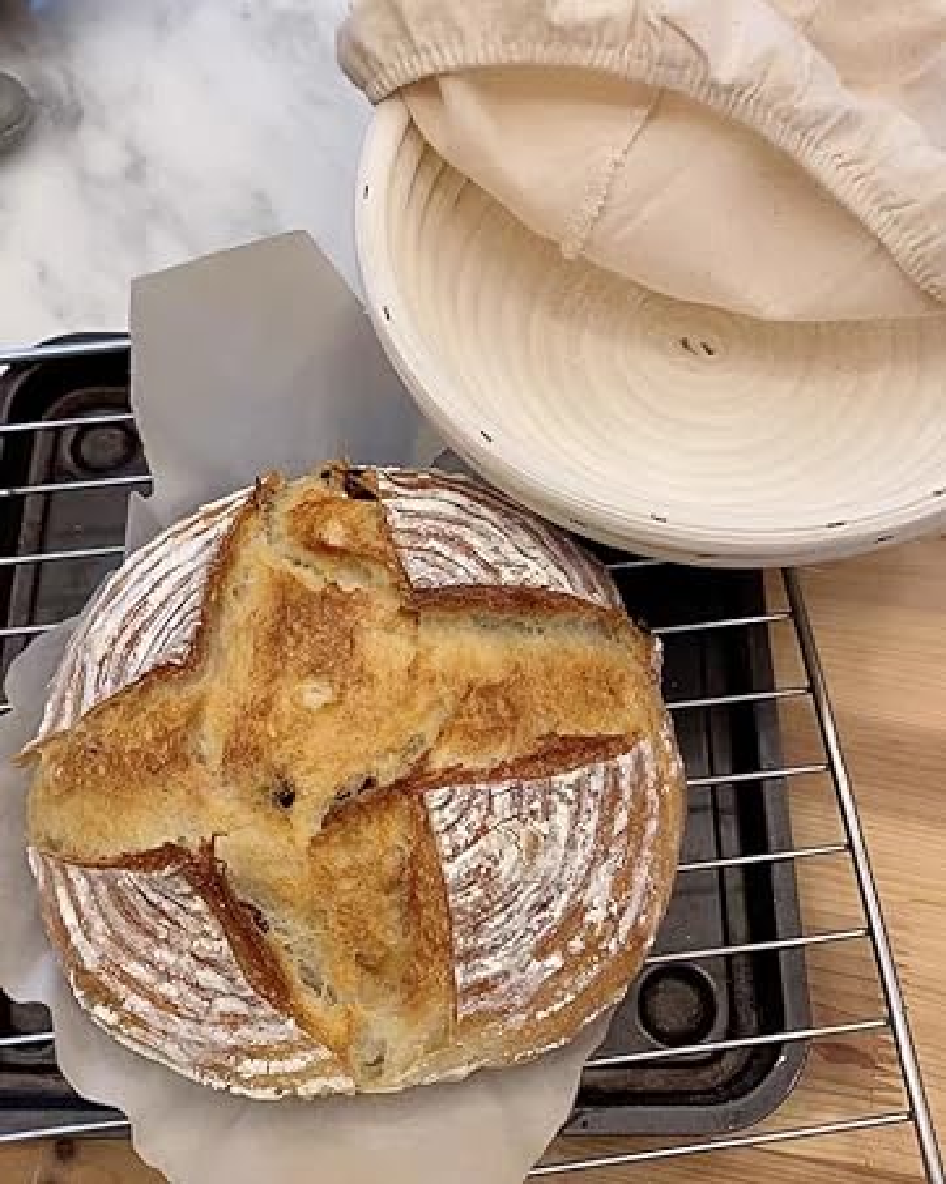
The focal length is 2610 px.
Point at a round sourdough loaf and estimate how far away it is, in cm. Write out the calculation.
Position in the image: (354, 790)
Edge pixels: (45, 910), (657, 670)
Span in pixels = √((657 - 45)² + (910 - 670)²) = 657 px
Physical span ≈ 22.0 cm
Depth = focal length · physical span / span in pixels = 2610 · 22.0 / 657 = 87.4 cm
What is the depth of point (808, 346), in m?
0.972
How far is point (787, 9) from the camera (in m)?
0.912
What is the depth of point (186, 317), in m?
0.974
